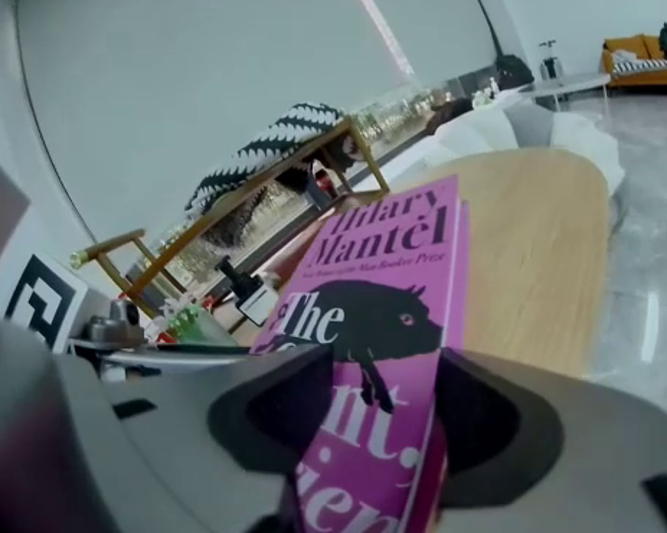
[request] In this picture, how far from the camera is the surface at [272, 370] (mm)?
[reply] About 79 mm.
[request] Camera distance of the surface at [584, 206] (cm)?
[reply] 15.1 cm or so.
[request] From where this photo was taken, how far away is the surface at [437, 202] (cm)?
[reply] Looks like 12.4 cm.
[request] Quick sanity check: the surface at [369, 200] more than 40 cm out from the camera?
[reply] yes
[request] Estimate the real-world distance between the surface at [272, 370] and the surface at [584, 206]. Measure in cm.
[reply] Just about 35.5 cm.
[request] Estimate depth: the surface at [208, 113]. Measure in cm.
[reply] It's 71.9 cm away.
